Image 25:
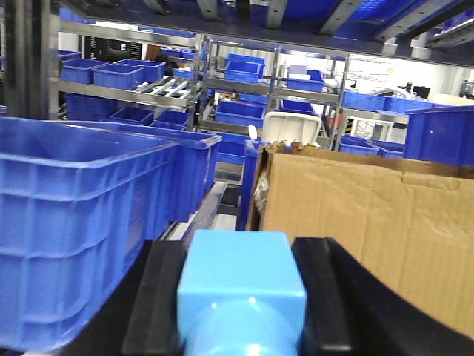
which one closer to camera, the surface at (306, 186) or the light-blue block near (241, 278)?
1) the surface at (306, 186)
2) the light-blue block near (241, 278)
2
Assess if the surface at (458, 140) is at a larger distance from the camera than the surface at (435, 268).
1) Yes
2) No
1
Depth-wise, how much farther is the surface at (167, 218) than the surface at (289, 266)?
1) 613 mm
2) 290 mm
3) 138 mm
1
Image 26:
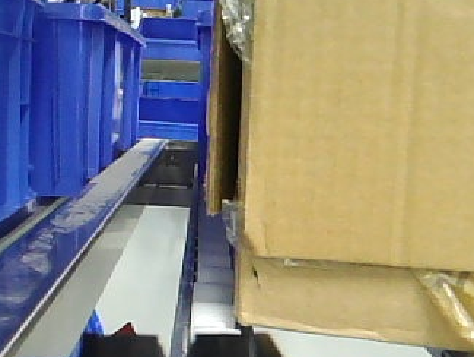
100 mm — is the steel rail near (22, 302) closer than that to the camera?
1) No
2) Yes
1
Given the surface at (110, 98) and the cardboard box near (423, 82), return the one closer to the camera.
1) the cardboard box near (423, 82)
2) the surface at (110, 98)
1
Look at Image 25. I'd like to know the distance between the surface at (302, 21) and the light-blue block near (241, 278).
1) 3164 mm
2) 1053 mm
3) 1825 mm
2
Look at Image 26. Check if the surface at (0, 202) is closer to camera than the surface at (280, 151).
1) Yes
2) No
2
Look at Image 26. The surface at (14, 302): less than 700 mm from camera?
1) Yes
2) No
1
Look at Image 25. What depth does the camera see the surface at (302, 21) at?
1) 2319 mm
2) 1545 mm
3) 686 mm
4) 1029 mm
4
